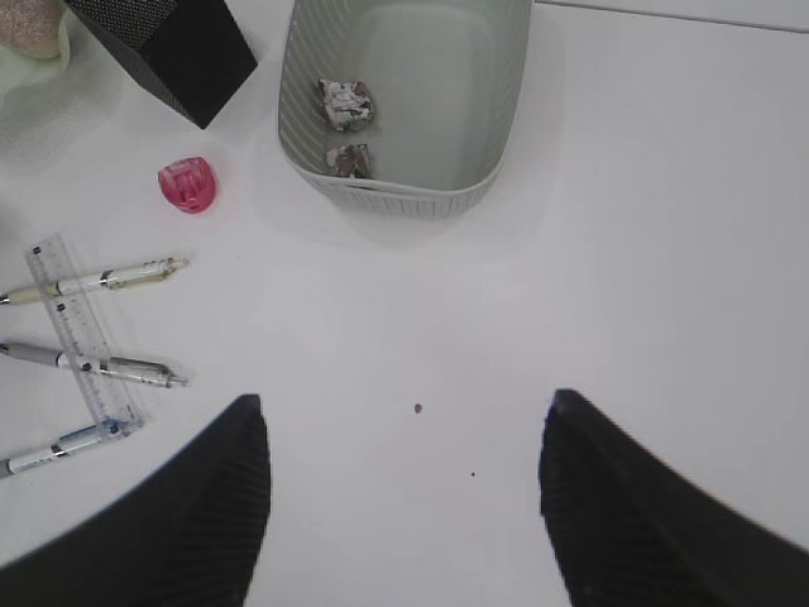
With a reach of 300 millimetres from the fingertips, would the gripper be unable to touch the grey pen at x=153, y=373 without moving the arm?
yes
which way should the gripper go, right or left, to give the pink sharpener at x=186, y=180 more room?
right
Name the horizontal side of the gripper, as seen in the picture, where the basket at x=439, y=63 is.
right
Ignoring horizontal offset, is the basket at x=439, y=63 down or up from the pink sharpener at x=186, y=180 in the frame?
up
